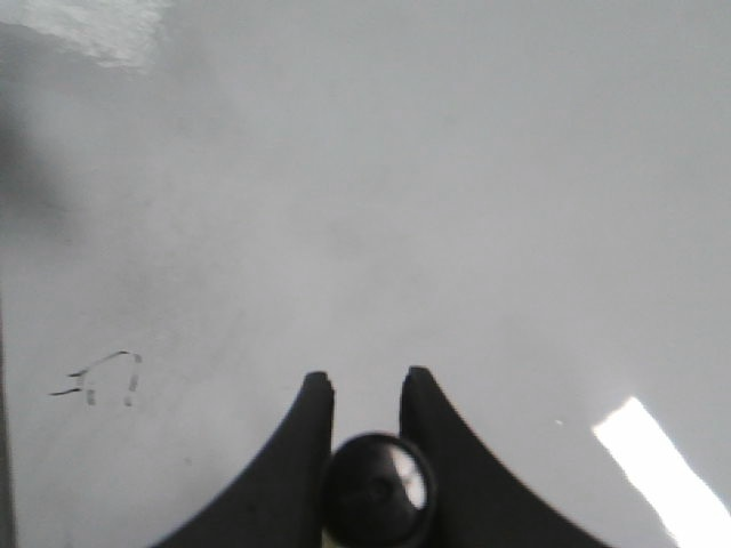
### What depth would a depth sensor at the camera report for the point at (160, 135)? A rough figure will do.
33 centimeters

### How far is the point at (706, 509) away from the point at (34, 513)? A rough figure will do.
25 centimeters

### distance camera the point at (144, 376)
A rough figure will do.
25 centimeters

